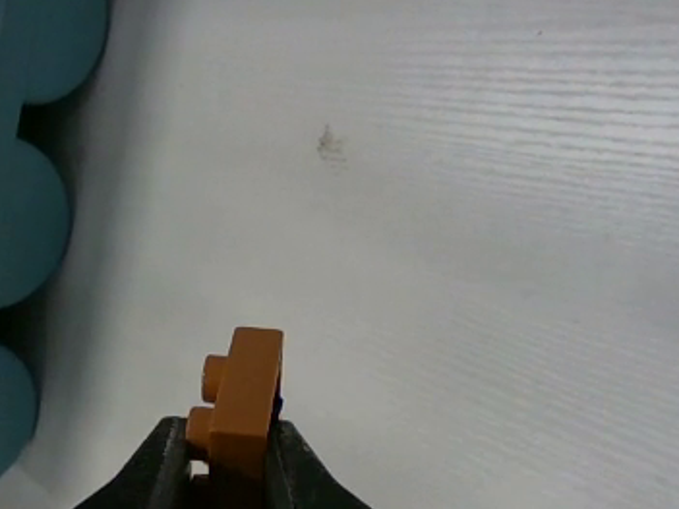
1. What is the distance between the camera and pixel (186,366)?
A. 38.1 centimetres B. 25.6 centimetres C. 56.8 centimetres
A.
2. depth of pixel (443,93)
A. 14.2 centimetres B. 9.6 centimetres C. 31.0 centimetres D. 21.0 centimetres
C.
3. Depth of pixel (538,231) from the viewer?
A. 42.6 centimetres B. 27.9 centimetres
B.
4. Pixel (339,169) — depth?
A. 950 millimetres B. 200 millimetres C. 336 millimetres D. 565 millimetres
C.
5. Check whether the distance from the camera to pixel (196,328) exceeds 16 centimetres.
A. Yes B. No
A.
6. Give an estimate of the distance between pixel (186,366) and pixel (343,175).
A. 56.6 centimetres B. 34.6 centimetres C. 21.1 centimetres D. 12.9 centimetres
D.
